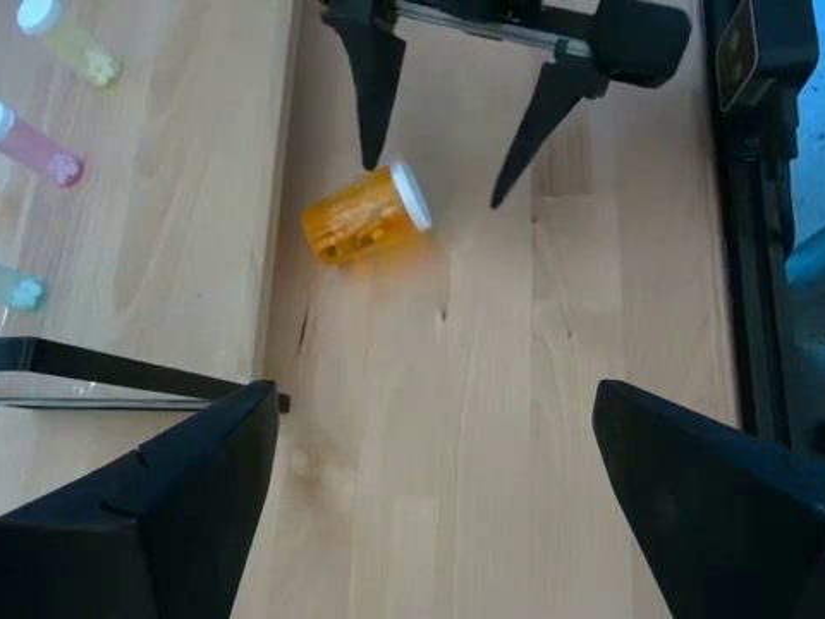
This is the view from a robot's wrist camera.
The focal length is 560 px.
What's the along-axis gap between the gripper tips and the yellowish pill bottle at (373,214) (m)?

0.218 m.

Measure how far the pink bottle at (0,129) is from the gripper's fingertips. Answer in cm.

34.1 cm.

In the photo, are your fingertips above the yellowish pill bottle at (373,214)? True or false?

False.

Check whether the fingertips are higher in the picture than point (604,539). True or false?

True.

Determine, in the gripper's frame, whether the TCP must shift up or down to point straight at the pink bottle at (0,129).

Up.

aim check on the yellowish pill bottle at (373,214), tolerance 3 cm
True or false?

True.

